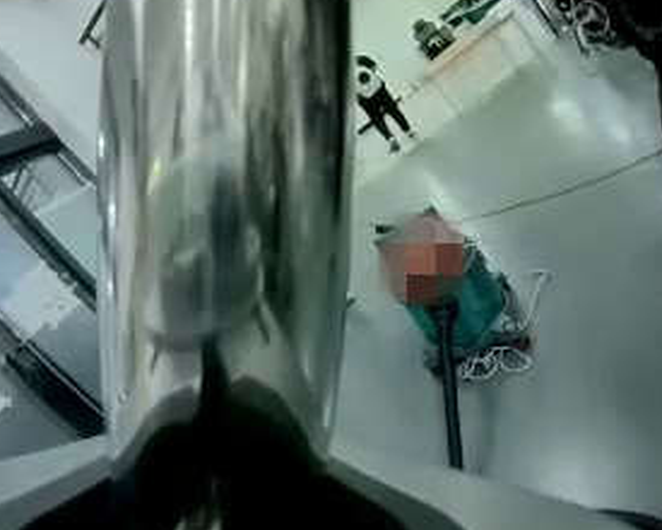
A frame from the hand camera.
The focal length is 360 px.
(1) The spot at (44, 203) — depth?
a. 2.46 meters
b. 3.61 meters
c. 1.68 meters
d. 5.28 meters
Solution: a
(2) The spot at (32, 266) — depth?
a. 0.52 meters
b. 0.26 meters
c. 1.04 meters
d. 2.09 meters
Solution: d
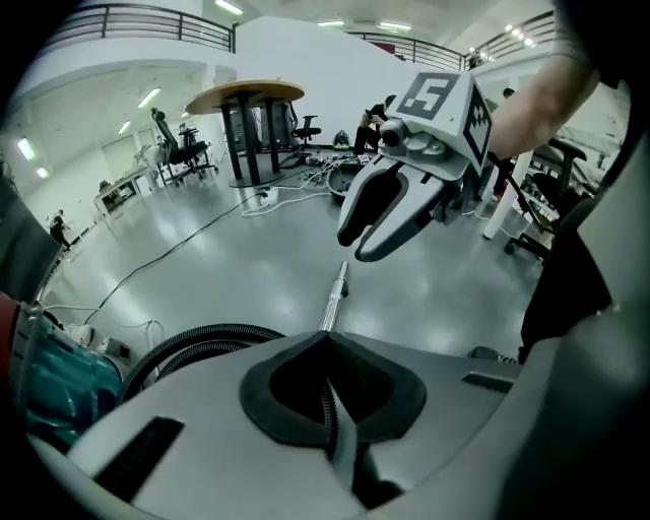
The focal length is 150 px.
(3) The spot at (308, 273) — depth?
a. 0.24 meters
b. 0.51 meters
c. 1.08 meters
d. 2.27 meters
Solution: b
(4) The spot at (346, 214) — depth?
a. 0.10 meters
b. 0.17 meters
Solution: b
